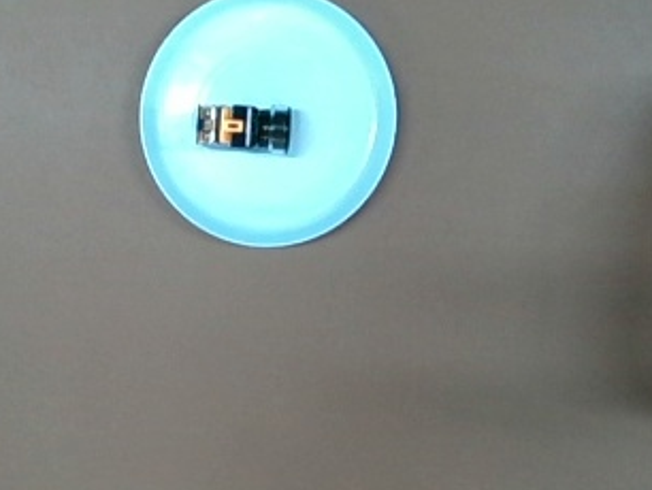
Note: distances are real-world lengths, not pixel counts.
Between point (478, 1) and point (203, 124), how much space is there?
0.714 ft

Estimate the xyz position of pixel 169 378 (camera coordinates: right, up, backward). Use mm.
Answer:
(-123, -104, -635)

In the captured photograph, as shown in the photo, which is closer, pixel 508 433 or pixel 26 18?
pixel 26 18

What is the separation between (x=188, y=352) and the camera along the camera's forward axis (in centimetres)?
63.4

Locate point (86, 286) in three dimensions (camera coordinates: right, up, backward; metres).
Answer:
(-0.186, -0.032, -0.625)

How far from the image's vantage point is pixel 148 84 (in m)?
0.596

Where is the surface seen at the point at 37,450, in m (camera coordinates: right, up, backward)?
(-0.232, -0.165, -0.636)

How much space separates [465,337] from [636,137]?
0.627ft

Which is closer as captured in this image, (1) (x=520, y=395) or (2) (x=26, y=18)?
(2) (x=26, y=18)

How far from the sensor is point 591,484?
2.156ft

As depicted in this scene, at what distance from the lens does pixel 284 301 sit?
0.633 meters

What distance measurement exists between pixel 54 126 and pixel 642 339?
18.62 inches

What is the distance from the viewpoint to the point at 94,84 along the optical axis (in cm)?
61.0

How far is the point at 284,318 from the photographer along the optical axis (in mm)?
634

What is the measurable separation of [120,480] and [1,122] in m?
0.296

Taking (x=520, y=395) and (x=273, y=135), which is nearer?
(x=273, y=135)

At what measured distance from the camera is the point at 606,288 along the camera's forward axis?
64.1 centimetres

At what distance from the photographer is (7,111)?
1.999 ft

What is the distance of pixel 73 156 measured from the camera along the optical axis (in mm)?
615

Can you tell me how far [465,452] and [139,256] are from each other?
295 millimetres

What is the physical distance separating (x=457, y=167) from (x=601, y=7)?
0.151 metres
